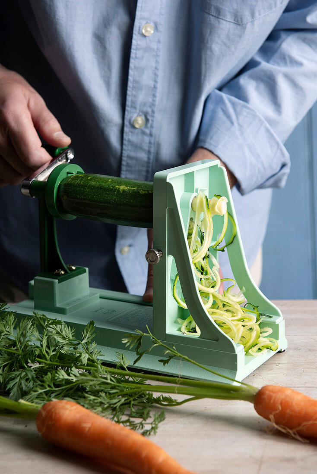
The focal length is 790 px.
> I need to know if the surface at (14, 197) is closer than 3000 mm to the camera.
yes
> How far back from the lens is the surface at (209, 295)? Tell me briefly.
Maybe 742 mm.
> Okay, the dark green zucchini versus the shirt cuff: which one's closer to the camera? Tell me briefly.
It looks like the dark green zucchini is nearer.
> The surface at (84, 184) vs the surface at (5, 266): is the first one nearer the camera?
yes
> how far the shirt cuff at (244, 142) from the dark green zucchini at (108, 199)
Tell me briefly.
Around 242 mm, point to point.
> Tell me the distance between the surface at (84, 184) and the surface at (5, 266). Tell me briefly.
My estimate is 322 mm.
